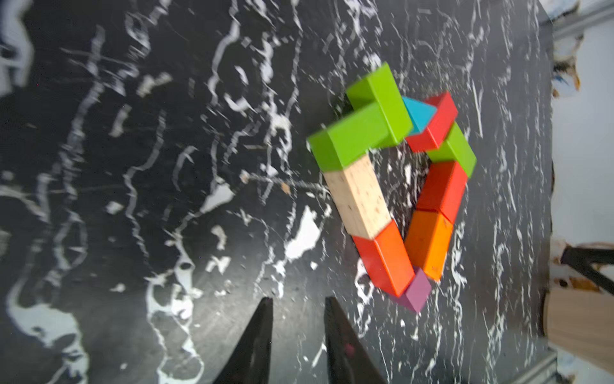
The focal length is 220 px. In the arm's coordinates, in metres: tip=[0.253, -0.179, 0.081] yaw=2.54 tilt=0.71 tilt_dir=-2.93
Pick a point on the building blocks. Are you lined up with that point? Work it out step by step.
Building blocks: at (432, 239)
Spot straight below the gripper: (252, 266)
Gap right in the image: about 0.171 m
Gap up in the image: about 0.006 m
Image right, in the arm's axes = (cos(yaw), sin(yaw)) = (cos(2.54), sin(2.54)) = (-0.824, 0.566)
Image up, in the arm's axes = (-sin(yaw), cos(yaw)) = (-0.566, -0.824)
Move = gap right * image right + gap up * image up = 0.171 * (-0.824, 0.566) + 0.006 * (-0.566, -0.824) = (-0.144, 0.092) m
Goal = tip + move = (0.253, -0.179) + (-0.144, 0.092) = (0.109, -0.087) m
Distance to move = sqrt((-0.144)^2 + 0.092^2) = 0.171 m
Lined up (within 0.02 m)? 0.171 >= 0.02, so no
